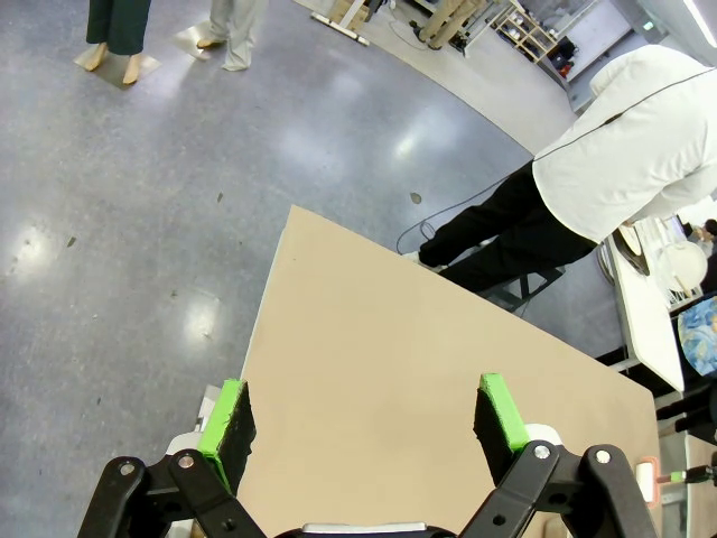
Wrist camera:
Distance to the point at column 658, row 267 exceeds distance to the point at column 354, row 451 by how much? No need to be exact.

Roughly 3 feet.

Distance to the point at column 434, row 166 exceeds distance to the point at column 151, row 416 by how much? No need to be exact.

Roughly 4 feet.

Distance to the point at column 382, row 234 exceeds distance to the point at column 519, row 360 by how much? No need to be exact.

Roughly 4 feet.

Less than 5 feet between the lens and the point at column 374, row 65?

No.

